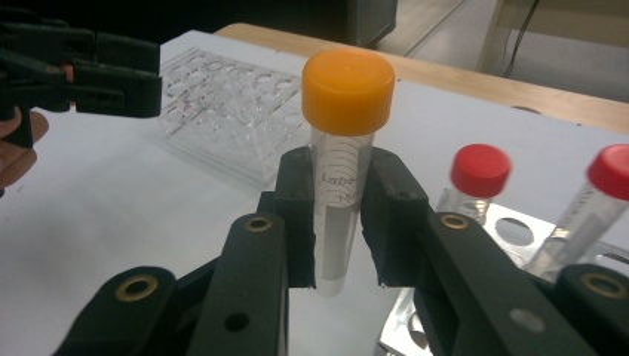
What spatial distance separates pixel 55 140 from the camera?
38.0 cm

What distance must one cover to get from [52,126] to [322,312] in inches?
16.08

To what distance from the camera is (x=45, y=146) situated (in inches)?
14.70

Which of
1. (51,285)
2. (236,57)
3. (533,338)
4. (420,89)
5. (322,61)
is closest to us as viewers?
(533,338)

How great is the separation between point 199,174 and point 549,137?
358 mm

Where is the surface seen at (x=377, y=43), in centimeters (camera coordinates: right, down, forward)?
(40.3, -85.3, 204.7)

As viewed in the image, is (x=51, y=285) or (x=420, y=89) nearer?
(x=51, y=285)

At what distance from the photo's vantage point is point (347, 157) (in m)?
0.082

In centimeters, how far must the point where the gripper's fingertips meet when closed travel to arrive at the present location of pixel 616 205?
10.9

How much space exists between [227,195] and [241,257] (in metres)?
0.248

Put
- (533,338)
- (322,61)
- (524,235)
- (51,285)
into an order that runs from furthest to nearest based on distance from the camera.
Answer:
(51,285) > (524,235) > (322,61) > (533,338)

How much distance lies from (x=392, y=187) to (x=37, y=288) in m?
0.298

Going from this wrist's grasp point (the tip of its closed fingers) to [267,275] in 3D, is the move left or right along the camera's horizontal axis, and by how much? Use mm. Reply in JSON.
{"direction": "left", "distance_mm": 17}

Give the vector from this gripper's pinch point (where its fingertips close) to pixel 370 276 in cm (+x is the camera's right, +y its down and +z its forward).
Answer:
(3.2, 6.6, 12.5)

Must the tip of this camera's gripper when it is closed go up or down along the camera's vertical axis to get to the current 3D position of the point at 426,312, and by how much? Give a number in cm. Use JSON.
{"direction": "down", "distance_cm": 2.6}

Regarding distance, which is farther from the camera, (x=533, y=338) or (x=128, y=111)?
(x=128, y=111)

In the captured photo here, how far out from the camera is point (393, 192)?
7.9cm

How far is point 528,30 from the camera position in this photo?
1253 mm

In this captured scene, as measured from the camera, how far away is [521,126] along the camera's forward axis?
13.40 inches

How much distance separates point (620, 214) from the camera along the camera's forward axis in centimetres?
13.0

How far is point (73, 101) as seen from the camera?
0.157m

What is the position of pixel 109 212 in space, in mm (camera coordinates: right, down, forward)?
(-189, 32, 296)

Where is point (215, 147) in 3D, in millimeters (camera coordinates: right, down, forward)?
(-100, -31, 329)

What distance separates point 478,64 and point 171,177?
62.57 inches

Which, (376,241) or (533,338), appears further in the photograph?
(376,241)

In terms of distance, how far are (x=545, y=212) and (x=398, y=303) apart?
0.630 ft

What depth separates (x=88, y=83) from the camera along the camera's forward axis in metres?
0.159
